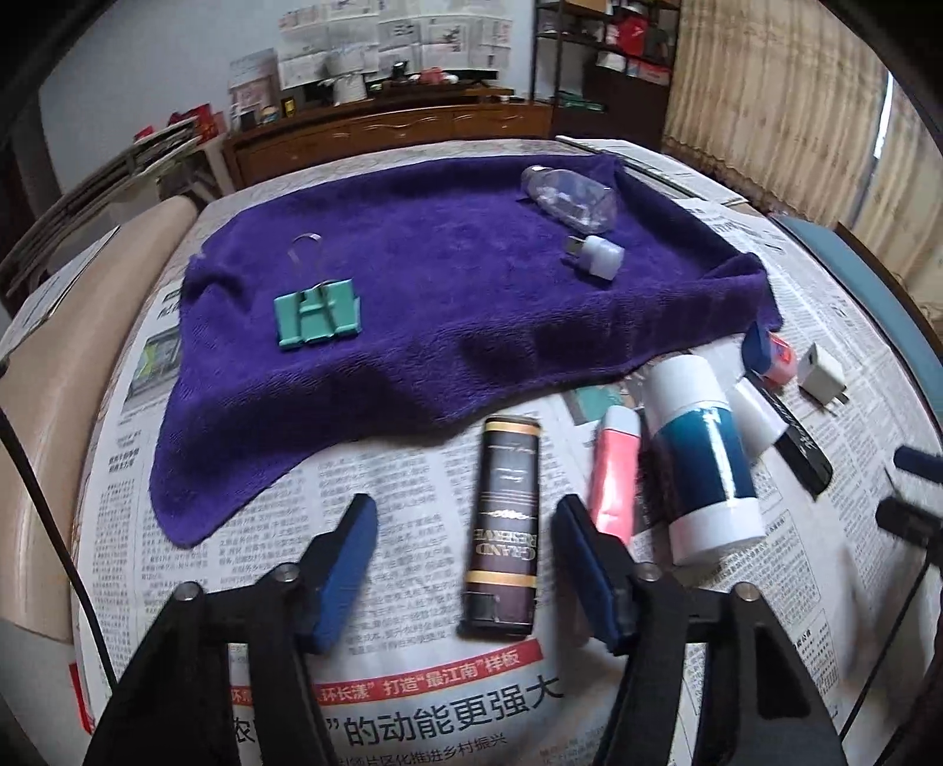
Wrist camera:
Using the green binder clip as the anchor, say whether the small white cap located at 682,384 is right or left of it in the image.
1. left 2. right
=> 2
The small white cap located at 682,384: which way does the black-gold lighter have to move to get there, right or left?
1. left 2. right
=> 2
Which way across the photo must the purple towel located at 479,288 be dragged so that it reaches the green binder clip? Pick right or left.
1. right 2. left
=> 2
